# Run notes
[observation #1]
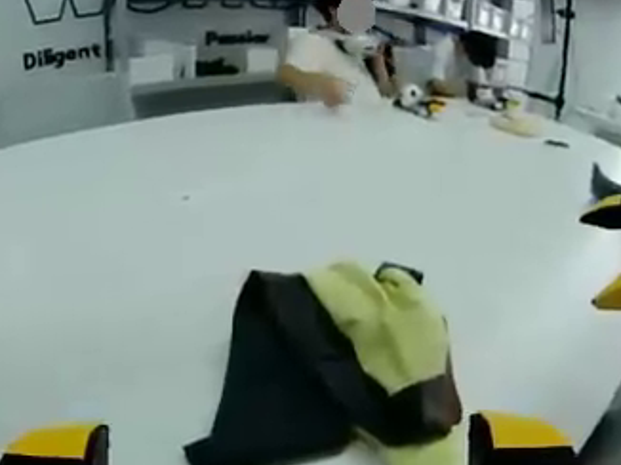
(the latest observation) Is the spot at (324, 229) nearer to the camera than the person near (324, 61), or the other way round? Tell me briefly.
The spot at (324, 229), by the look of it.
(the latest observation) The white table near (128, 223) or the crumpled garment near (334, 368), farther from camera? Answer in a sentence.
My answer is the white table.
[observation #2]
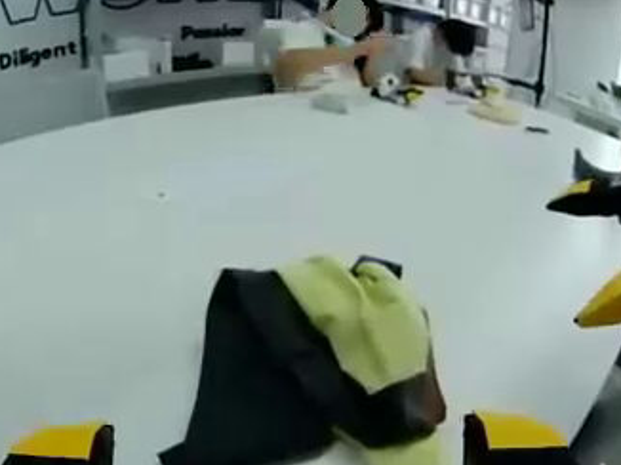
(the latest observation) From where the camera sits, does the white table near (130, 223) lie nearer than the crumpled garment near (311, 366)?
Nope
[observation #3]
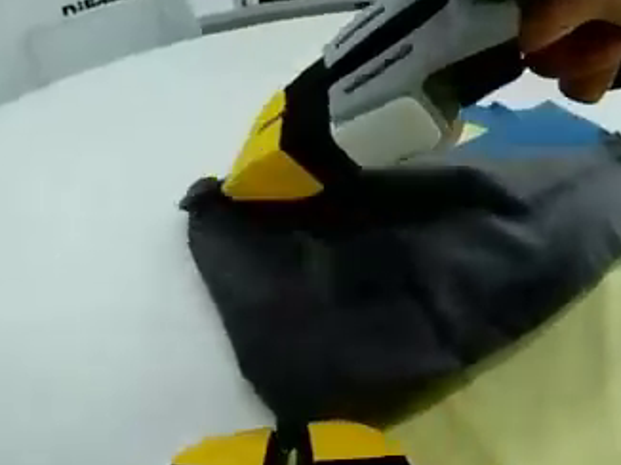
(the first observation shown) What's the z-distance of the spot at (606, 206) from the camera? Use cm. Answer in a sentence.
The spot at (606, 206) sits about 29.1 centimetres away.
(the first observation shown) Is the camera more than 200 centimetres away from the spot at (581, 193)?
Nope
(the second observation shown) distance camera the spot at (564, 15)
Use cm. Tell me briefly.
Roughly 417.4 centimetres from the viewpoint.
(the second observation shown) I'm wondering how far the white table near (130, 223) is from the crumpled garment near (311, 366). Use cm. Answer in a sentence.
My estimate is 34.3 centimetres.
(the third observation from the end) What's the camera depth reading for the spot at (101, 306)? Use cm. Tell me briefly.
Approximately 36.9 centimetres.
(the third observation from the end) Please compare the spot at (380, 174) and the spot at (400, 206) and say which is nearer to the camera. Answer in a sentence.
The nearer one is the spot at (400, 206).
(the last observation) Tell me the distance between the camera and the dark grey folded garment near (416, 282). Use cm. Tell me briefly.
Approximately 15.9 centimetres.
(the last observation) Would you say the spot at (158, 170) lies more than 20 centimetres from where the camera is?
Yep
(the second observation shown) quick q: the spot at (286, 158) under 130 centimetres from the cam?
Yep
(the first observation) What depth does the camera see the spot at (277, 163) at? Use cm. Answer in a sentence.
I'd estimate 77.0 centimetres.
